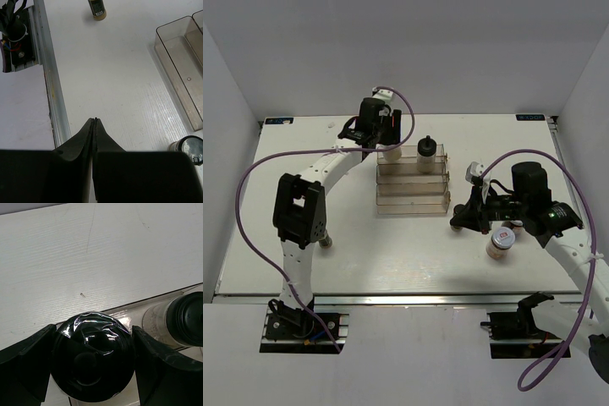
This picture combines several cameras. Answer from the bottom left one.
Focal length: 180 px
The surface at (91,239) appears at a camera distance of 12.5 inches.
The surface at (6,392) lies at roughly 2.8 inches from the camera.
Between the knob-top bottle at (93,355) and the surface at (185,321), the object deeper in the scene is the surface at (185,321).
